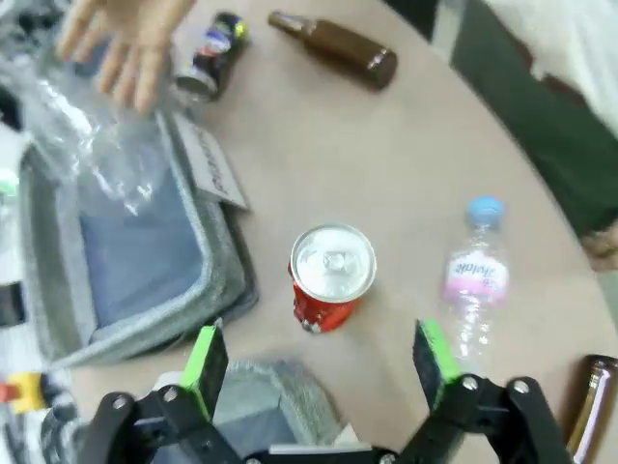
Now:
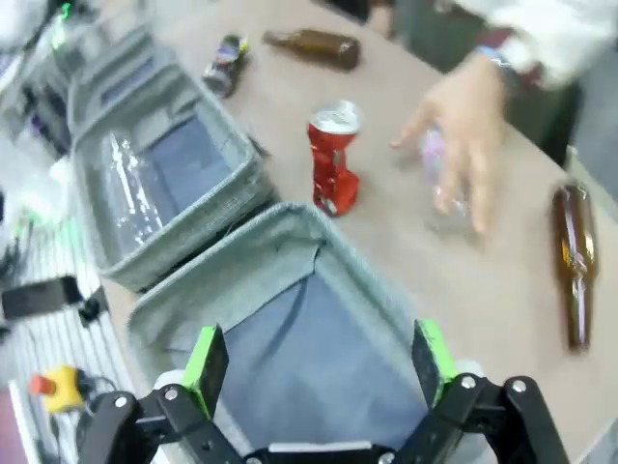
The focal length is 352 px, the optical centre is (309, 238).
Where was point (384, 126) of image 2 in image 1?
[412, 198]
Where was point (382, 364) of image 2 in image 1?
out of view
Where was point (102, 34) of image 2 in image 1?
out of view
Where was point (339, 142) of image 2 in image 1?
[331, 307]
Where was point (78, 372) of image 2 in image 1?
[43, 377]
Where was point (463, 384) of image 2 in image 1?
on the gripper
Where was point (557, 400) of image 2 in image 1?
out of view
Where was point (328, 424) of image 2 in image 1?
out of view
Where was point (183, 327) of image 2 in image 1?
hidden
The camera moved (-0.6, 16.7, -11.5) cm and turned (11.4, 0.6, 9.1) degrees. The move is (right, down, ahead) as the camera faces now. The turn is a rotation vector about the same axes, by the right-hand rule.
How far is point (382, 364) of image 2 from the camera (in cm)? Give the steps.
In image 1: out of view, so can't triangulate
Depth by eye ≈ 30.9 cm
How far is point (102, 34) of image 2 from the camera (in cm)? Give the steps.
In image 1: out of view, so can't triangulate
Depth by eye ≈ 156.1 cm
